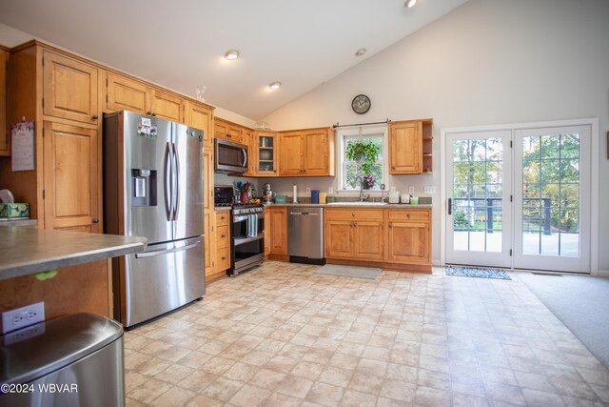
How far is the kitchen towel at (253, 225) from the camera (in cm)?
461.3
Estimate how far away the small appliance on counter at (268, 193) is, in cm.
557.4
